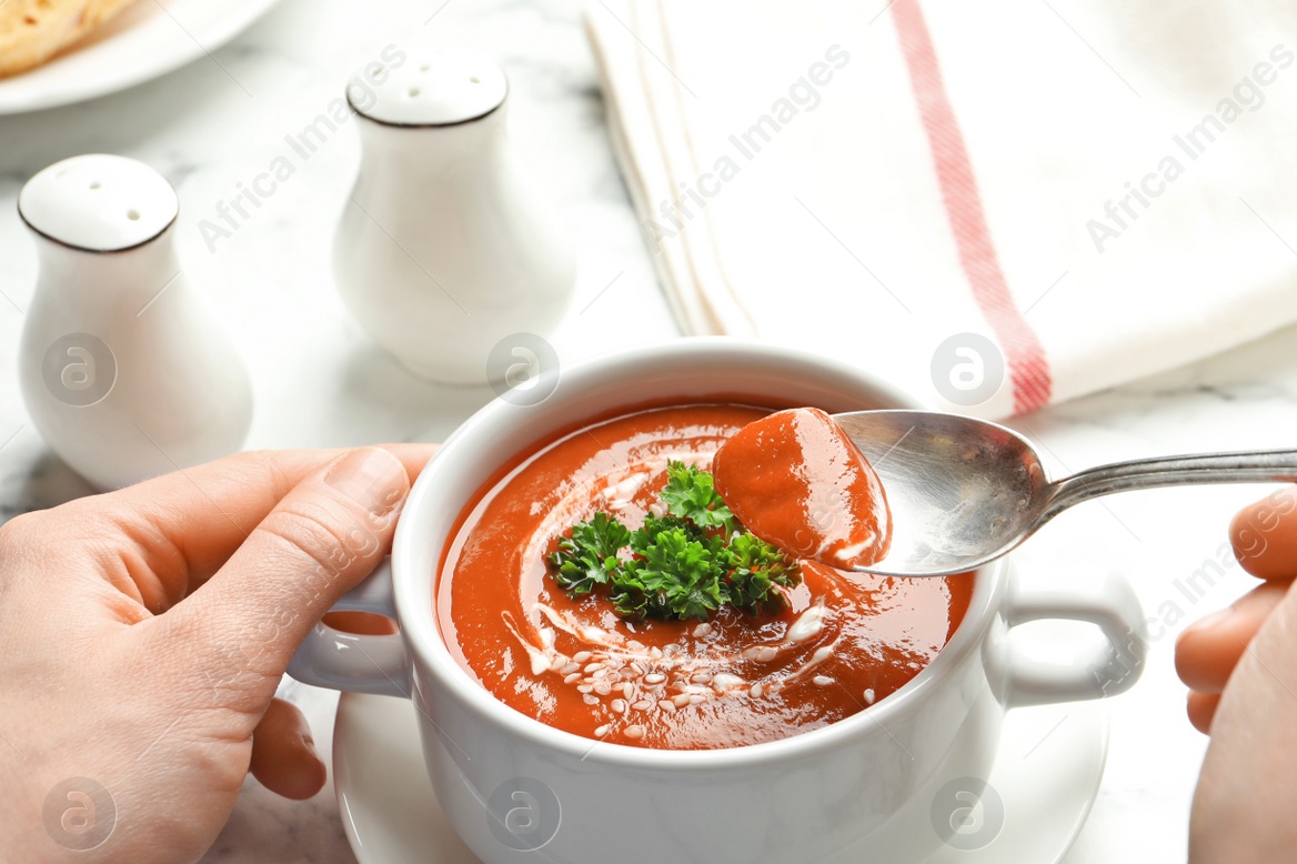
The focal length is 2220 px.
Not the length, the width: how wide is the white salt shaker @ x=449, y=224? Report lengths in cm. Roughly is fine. approx. 5cm
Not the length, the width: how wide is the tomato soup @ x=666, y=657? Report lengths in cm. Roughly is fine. approx. 10cm
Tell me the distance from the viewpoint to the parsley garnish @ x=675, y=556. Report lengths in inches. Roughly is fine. approx. 17in
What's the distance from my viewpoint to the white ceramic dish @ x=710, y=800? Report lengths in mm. approx. 399mm
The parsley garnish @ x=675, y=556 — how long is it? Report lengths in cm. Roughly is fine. approx. 5cm
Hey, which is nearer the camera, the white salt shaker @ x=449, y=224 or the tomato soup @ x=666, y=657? the tomato soup
